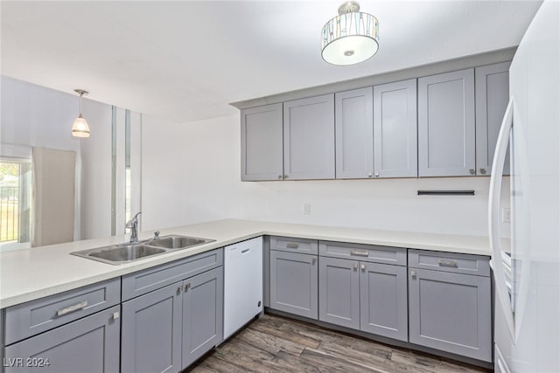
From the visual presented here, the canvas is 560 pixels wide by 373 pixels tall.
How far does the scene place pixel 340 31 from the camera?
1235 millimetres

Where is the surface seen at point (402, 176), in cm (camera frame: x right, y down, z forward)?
(105, -9, 218)

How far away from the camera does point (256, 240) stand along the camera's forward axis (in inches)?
95.7

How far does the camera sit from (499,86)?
1.87 meters

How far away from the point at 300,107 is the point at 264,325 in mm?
2176

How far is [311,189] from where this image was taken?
2.90 metres

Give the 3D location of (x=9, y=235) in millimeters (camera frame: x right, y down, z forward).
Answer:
(-3571, 646, 3355)

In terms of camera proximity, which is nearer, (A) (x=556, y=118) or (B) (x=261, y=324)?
(A) (x=556, y=118)

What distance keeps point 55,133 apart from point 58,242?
1.82 metres

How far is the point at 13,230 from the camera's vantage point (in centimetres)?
343

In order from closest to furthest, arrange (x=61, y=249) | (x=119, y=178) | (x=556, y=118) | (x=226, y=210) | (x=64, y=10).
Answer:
1. (x=556, y=118)
2. (x=64, y=10)
3. (x=61, y=249)
4. (x=226, y=210)
5. (x=119, y=178)

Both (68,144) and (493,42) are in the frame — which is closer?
(493,42)

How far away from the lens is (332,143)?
2.48m

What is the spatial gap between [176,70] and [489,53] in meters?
2.41

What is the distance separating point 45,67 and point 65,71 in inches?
4.6

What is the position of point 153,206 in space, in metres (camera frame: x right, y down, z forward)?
(-2.03, 0.32, 4.08)

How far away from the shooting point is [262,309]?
2.53 metres

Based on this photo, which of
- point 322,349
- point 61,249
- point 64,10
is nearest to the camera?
point 64,10

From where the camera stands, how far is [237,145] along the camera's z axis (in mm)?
3352

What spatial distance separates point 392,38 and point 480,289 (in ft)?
5.87

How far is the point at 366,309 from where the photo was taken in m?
2.10

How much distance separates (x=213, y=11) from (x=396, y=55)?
1.31 m

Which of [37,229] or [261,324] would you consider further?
[37,229]
